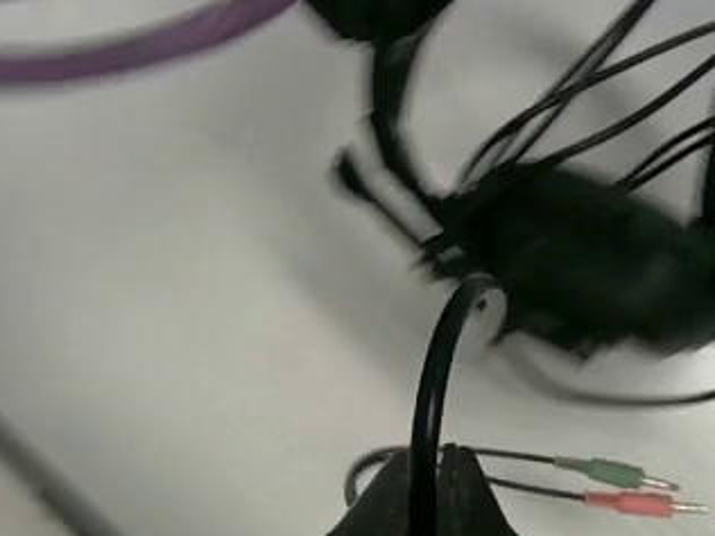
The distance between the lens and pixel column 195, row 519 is 418 mm.
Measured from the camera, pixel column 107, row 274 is 449 mm away.
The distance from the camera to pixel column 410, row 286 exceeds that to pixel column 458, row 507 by 313 mm.
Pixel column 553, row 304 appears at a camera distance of 289 mm.
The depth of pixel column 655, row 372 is 394 mm.
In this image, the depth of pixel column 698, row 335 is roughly 281 mm.
